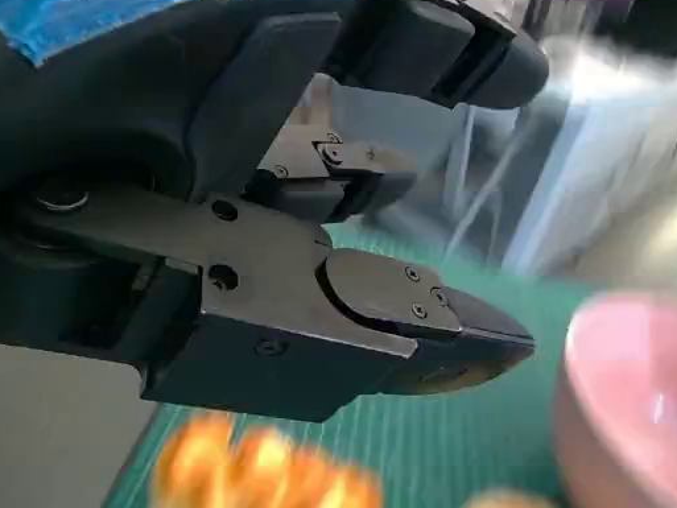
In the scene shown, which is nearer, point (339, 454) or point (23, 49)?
point (23, 49)

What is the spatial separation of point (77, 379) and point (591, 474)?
28.7 centimetres

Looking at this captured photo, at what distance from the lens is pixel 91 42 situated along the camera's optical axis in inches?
1.95

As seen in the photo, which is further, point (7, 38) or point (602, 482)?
point (602, 482)

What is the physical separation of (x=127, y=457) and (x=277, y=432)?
0.277 feet

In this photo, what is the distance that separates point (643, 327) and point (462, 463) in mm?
155

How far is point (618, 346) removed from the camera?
348 millimetres

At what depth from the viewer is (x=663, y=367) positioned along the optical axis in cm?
35.9

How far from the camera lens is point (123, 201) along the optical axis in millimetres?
63

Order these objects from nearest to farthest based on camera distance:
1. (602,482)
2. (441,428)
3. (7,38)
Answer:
(7,38) → (602,482) → (441,428)

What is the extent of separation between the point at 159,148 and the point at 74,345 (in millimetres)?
28

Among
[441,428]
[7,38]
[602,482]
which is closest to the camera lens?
[7,38]

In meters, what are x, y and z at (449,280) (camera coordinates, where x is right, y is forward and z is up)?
(0.105, 0.493, -0.025)

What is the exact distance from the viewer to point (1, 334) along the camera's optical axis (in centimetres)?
6.2

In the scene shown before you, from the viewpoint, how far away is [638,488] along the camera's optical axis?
22.2 centimetres

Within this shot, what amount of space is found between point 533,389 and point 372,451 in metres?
0.147

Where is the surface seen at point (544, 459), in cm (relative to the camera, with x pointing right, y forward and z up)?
(13.3, 33.9, -13.3)

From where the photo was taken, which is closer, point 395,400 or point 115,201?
point 115,201

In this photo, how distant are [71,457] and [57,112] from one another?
0.276 m

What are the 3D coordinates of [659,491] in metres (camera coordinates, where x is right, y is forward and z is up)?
(0.132, 0.216, -0.098)

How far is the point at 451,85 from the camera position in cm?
10.9

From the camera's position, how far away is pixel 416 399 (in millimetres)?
362

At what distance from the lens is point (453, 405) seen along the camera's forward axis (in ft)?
1.197
